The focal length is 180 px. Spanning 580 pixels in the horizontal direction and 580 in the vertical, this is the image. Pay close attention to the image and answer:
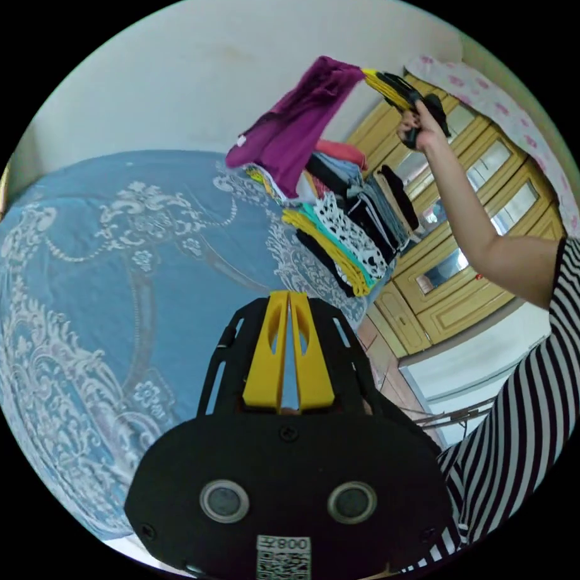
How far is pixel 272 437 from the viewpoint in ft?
0.140

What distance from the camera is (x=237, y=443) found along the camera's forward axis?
4.0cm

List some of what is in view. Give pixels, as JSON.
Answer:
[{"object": "yellow wooden cabinet", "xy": [449, 248]}, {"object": "pink long sleeve", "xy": [298, 120]}, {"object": "bed", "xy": [110, 262]}]

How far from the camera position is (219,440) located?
41 mm

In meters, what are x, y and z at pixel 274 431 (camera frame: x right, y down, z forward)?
(-0.005, 0.044, 0.045)

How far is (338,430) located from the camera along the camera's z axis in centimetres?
4.4

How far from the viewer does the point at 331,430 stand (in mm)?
44

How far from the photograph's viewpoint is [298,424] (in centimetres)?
4.7

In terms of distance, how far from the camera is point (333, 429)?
1.76 inches

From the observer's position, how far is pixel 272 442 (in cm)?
4.2

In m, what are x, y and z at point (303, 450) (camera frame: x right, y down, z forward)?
(0.004, 0.048, 0.039)
